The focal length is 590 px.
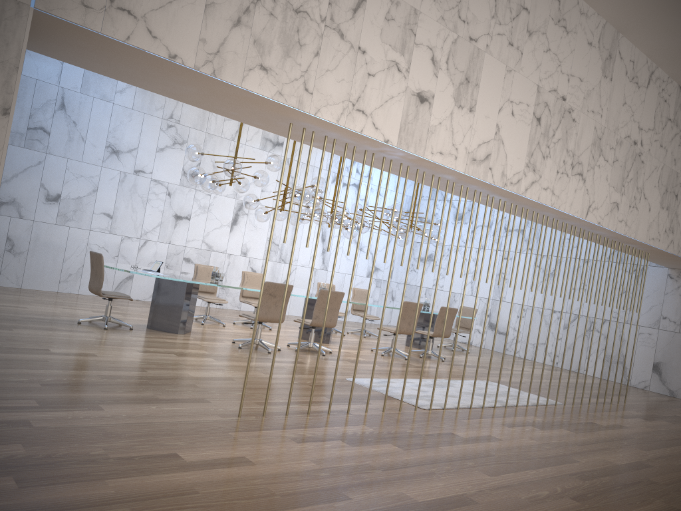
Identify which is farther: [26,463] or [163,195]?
[163,195]

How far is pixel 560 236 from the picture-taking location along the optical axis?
7746mm

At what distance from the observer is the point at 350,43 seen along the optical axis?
4.85 metres

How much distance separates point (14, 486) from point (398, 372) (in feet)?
20.4

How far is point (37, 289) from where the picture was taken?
10868 mm

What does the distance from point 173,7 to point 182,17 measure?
0.08 meters

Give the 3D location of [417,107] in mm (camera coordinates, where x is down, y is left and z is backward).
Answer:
(-1360, -706, -5421)

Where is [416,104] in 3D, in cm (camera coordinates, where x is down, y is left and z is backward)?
(-139, -70, -541)

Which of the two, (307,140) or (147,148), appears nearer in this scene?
(307,140)

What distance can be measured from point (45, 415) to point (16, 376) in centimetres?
106

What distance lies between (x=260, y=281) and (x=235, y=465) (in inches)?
306

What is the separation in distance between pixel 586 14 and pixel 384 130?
3.72 m

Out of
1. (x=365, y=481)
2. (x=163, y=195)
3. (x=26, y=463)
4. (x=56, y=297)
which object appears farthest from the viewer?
(x=163, y=195)

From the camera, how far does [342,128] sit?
16.3 feet

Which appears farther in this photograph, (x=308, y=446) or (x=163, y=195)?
(x=163, y=195)

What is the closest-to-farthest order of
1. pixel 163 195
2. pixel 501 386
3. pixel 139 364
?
pixel 139 364 → pixel 501 386 → pixel 163 195

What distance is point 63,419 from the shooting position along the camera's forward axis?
4015 mm

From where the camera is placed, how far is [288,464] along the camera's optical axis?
3893mm

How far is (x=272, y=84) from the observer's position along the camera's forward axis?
4.41m

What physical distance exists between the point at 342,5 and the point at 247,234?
9248 millimetres

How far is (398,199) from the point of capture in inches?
655

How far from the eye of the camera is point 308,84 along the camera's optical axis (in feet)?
15.2

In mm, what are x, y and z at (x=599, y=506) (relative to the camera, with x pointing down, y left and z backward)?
(1766, -1827, -4160)
